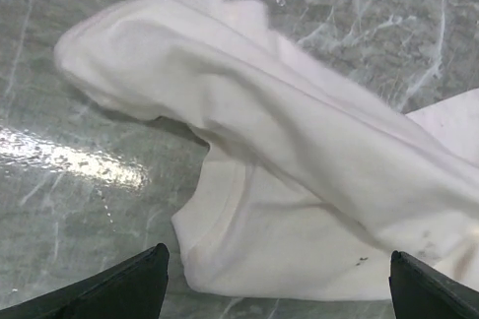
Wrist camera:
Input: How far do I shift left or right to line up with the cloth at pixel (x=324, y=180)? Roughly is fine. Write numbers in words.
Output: twenty-three millimetres to the right
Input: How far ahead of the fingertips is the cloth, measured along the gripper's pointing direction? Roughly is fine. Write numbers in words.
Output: seventy-five millimetres
